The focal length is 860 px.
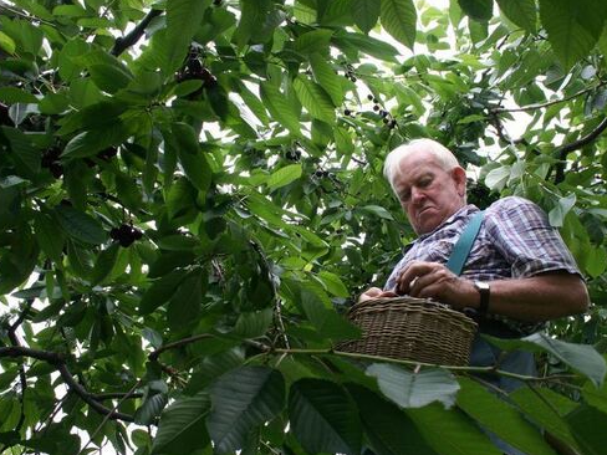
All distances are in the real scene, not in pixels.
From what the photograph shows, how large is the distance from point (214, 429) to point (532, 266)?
3.97ft

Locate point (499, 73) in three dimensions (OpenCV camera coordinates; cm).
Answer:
(77, -61, 337)

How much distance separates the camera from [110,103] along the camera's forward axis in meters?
1.70

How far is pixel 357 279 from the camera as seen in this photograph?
13.9ft

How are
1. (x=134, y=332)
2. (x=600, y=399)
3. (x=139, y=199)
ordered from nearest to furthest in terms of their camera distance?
(x=600, y=399)
(x=139, y=199)
(x=134, y=332)

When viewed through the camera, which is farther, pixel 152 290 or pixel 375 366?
pixel 152 290

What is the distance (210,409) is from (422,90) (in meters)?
3.48

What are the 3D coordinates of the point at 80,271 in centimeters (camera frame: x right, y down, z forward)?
(-63, 13, 245)

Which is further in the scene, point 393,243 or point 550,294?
point 393,243

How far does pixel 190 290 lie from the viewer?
81.9 inches

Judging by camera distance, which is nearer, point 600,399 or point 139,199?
point 600,399

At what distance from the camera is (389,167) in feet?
9.06

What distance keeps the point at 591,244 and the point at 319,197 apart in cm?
169

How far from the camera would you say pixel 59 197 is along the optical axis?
2300 millimetres

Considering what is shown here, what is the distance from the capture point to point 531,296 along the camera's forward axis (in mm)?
1931

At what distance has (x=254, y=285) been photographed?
2.23m

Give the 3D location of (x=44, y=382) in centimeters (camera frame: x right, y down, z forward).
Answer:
(-91, 54, 302)

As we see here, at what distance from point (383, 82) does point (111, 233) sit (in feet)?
3.94

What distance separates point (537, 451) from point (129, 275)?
192 centimetres

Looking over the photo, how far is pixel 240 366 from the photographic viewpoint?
3.43 feet

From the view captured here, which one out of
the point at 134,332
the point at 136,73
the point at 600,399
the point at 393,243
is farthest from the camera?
the point at 393,243

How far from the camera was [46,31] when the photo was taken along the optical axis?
2442 mm

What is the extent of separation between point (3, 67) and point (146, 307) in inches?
26.6
